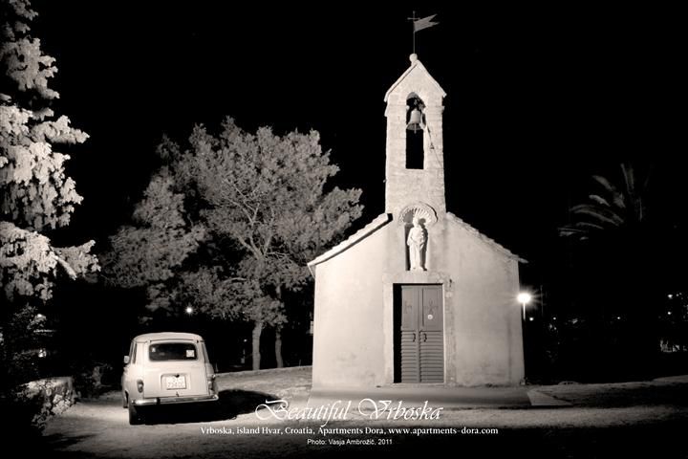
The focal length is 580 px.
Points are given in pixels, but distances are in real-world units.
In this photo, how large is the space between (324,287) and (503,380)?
198 inches

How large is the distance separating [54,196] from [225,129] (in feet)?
39.3

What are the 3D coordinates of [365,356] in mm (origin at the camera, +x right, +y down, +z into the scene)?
(541, 3188, 14703)

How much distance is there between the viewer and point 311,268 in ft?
50.4

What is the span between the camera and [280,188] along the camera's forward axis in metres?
24.3

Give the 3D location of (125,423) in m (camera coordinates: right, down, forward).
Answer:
(-4.30, 3.81, 11.49)

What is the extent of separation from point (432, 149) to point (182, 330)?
18.4 m

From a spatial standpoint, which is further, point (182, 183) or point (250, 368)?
point (250, 368)

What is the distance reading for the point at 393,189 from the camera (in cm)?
1557

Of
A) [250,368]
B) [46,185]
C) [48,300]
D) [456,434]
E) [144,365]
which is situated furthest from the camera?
[250,368]

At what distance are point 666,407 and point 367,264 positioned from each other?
728cm

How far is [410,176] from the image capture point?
1566 centimetres

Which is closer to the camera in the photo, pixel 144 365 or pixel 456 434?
pixel 456 434

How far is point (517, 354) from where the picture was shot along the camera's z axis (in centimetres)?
1470

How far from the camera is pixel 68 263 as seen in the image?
1427cm

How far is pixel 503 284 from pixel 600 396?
135 inches

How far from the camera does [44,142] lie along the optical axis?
13.6m

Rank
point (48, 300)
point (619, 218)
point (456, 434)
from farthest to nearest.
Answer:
point (619, 218) > point (48, 300) > point (456, 434)

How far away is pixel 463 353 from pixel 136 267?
1175 cm

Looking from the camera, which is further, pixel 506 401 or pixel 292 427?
pixel 506 401

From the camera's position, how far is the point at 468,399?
1273 centimetres

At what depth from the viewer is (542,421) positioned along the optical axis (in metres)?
10.3

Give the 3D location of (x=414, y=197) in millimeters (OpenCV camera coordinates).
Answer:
(1869, -852, 15539)
